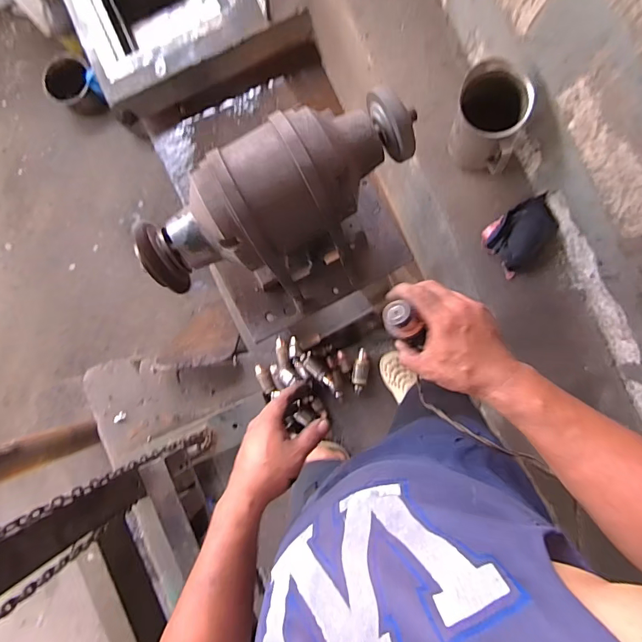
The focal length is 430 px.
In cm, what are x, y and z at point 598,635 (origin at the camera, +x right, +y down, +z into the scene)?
(13.6, 15.4, 21.0)

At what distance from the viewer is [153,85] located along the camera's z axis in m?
1.52

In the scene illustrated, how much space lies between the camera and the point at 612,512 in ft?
1.27

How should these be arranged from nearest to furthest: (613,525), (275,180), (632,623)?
(632,623) < (613,525) < (275,180)

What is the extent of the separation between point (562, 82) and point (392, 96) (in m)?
0.38

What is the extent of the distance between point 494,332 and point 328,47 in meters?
1.28

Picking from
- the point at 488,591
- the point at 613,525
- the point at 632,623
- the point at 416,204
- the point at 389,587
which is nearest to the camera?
the point at 632,623

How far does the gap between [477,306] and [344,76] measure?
1156mm

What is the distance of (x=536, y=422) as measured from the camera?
43.0 centimetres

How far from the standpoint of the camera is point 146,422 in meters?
1.53

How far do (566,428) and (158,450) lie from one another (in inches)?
36.71

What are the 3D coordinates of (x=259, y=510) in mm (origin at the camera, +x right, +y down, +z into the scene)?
(-70, 215, 488)

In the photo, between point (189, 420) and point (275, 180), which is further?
point (189, 420)

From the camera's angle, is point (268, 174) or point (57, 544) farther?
point (57, 544)

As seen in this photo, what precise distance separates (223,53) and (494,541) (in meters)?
1.65

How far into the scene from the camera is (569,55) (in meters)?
0.68

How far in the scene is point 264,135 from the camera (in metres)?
0.53

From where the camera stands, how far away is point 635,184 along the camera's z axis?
0.66m

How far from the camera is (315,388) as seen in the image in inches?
57.26

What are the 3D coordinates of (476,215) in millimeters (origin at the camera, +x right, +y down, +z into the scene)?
(348, -236, 960)

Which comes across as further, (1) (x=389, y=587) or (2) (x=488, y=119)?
(2) (x=488, y=119)

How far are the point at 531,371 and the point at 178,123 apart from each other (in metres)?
1.58

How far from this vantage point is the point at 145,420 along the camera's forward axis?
154.4 centimetres
